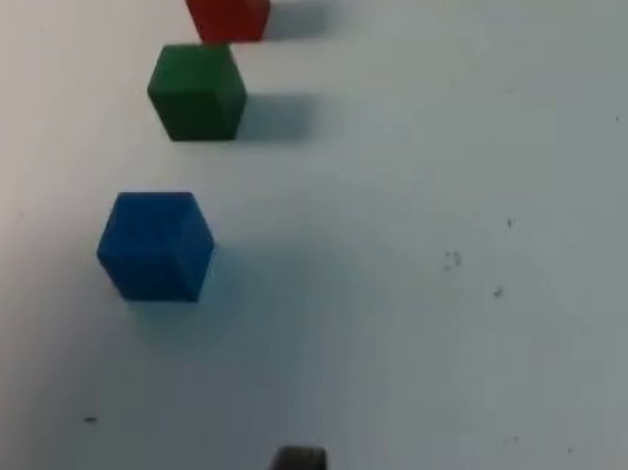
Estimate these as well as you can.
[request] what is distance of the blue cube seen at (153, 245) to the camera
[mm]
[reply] 543 millimetres
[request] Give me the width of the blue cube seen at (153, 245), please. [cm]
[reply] 7.5 centimetres
